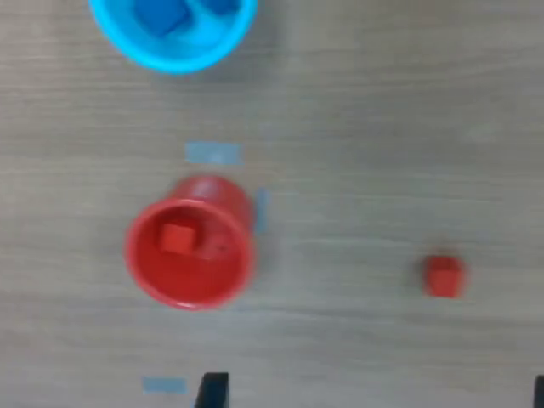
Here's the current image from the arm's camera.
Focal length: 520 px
Measured from the camera, is the blue bin @ column 174, row 54 farther than the red bin @ column 189, row 290?
A. No B. Yes
Answer: A. No
Which has the larger depth value, pixel column 165, row 126 or pixel column 15, row 288?
A. pixel column 165, row 126 B. pixel column 15, row 288
Answer: B. pixel column 15, row 288
Is pixel column 405, row 274 out past 80 cm from the camera?
A. No B. Yes
Answer: A. No
Between pixel column 462, row 327 and pixel column 494, row 114, what's closest to the camera?
A. pixel column 462, row 327 B. pixel column 494, row 114
Answer: B. pixel column 494, row 114
what depth is pixel column 365, row 77 at
A. 23.2 cm B. 38.2 cm C. 8.6 cm D. 14.1 cm
Answer: B. 38.2 cm
